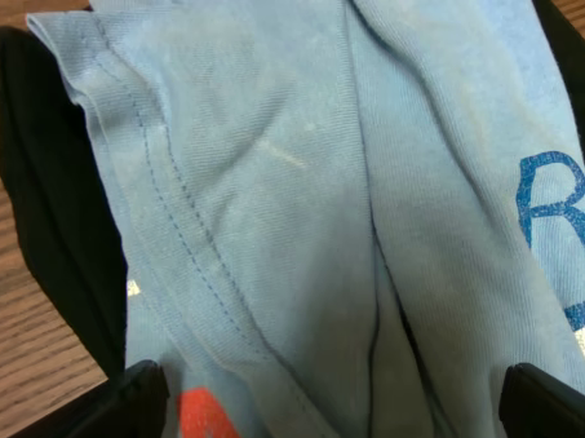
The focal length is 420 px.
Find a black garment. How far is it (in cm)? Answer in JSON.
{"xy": [66, 228], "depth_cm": 10.4}
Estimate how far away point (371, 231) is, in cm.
10.9
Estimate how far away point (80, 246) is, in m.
0.105
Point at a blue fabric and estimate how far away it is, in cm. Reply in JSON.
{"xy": [335, 140], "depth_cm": 11.3}
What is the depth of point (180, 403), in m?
0.102
